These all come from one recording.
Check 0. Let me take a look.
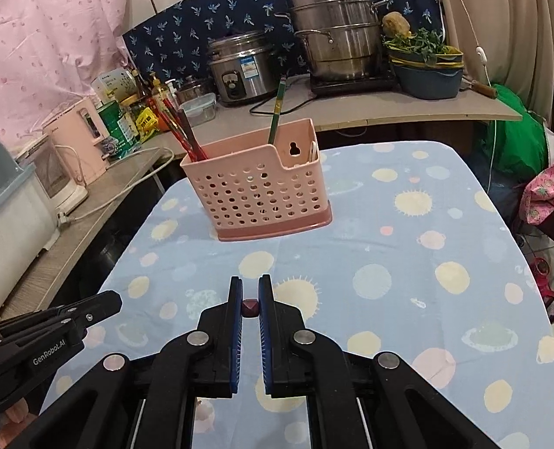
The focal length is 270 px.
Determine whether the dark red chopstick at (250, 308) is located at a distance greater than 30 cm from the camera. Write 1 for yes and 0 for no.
0
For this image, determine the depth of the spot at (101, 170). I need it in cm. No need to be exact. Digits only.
69
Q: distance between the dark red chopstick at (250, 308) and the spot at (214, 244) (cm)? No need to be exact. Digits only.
33
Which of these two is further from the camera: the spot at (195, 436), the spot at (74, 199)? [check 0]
spot at (74, 199)
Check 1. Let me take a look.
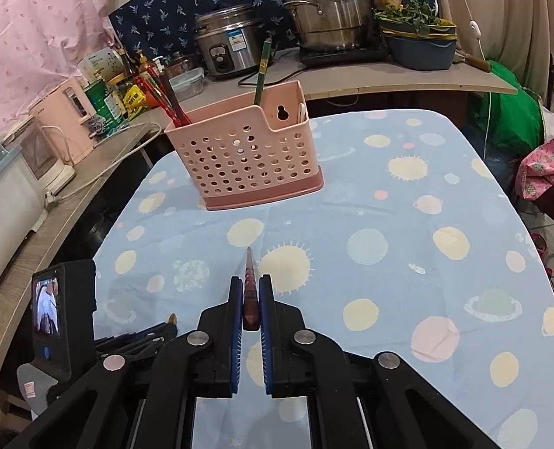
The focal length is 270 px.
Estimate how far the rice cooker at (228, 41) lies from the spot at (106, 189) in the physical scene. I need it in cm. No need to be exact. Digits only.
60
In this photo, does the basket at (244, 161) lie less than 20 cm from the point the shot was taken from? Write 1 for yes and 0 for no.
0
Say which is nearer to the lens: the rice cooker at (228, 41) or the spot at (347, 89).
spot at (347, 89)
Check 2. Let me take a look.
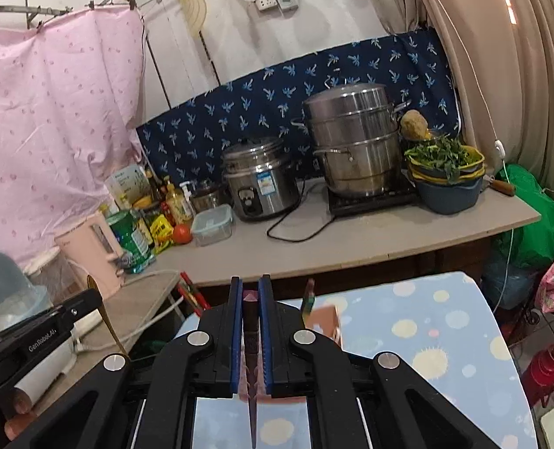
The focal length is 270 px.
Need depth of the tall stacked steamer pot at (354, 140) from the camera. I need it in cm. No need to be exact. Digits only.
69
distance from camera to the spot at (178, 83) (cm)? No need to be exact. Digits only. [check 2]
111
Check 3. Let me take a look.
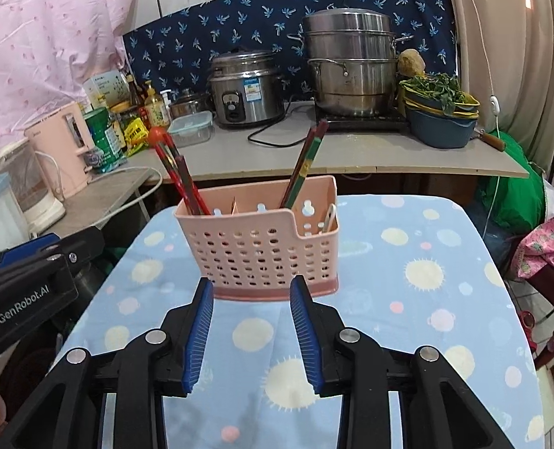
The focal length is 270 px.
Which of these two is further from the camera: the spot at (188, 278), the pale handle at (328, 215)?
spot at (188, 278)
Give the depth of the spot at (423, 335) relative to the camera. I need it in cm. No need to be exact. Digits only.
27
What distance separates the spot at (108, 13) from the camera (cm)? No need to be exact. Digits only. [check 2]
77
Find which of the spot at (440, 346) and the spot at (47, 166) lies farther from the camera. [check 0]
spot at (47, 166)
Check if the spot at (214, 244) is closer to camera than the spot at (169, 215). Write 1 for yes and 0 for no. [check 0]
1
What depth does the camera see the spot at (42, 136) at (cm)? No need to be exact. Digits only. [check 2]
63
